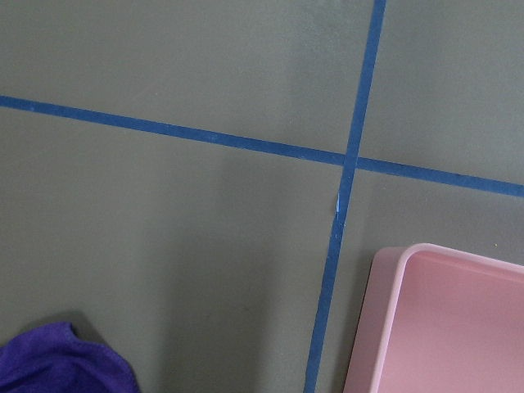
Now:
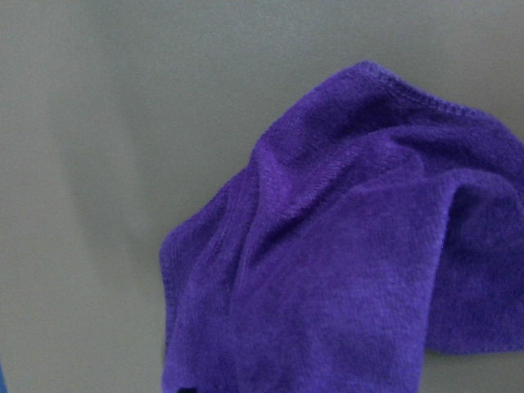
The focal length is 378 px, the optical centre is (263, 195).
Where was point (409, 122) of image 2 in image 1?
[82, 357]
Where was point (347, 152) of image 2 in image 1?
[44, 361]
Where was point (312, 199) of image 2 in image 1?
[17, 378]
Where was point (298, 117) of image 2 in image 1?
[31, 336]
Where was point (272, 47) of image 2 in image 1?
[47, 291]
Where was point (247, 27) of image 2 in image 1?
[40, 278]
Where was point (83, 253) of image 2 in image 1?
out of view
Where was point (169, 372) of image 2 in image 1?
out of view
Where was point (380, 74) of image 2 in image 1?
[70, 333]
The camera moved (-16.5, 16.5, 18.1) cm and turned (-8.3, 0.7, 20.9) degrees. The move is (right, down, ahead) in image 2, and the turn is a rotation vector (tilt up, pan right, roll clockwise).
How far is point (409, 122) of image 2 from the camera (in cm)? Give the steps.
In image 1: (82, 357)
Lens distortion: small
Without the rotation = (82, 357) rotated by (8.3, -0.7, -20.9) degrees = (144, 348)
Disparity in x = 144 - 409 = -265 px
Pixels from centre = 144 - 263 = -119 px
Depth = (focal length × move right - pixels from centre × move ahead) / disparity = (378 × (-16.5) - (-119) × 18.1) / (-265) = (-6237 - (-2153.9)) / (-265) = -4083.1 / (-265) = 15.4 cm
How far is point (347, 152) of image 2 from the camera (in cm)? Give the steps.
In image 1: (44, 361)
Lens distortion: small
Without the rotation = (44, 361) rotated by (8.3, -0.7, -20.9) degrees = (112, 364)
Disparity in x = 112 - 347 = -235 px
Pixels from centre = 112 - 263 = -151 px
Depth = (focal length × move right - pixels from centre × move ahead) / disparity = (378 × (-16.5) - (-151) × 18.1) / (-235) = (-6237 - (-2733.1)) / (-235) = -3503.9 / (-235) = 14.9 cm
